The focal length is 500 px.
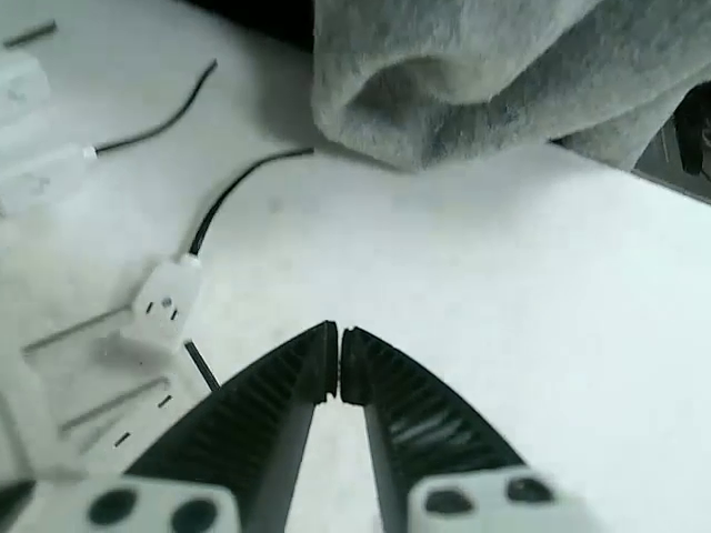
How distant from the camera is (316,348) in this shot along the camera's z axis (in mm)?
120

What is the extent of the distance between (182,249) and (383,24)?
16.4cm

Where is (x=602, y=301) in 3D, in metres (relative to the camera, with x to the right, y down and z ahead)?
(0.176, 0.028, 0.353)

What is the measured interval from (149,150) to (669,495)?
0.377 m

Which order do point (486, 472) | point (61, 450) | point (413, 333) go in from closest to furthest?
1. point (486, 472)
2. point (61, 450)
3. point (413, 333)

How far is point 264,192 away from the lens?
1.076 ft

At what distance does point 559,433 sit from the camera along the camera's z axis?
293mm

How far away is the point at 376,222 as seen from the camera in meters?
0.337

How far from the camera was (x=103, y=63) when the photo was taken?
354 mm

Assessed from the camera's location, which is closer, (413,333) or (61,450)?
(61,450)

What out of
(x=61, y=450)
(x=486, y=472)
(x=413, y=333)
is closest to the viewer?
(x=486, y=472)

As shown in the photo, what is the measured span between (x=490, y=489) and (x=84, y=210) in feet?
0.927

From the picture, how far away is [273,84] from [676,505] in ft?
1.248

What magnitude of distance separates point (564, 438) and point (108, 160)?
12.60 inches

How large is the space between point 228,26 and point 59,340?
0.279 m

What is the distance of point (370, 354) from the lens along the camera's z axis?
0.385 feet

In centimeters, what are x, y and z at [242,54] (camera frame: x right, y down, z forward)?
(-8.3, -16.0, 39.3)

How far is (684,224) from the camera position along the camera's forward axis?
0.420 meters

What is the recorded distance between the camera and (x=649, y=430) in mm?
309

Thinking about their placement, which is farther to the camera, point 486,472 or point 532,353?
point 532,353

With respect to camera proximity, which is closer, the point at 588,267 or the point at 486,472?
the point at 486,472

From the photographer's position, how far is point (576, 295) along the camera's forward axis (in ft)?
1.144

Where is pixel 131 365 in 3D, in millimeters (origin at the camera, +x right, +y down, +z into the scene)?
(-108, 52, 252)
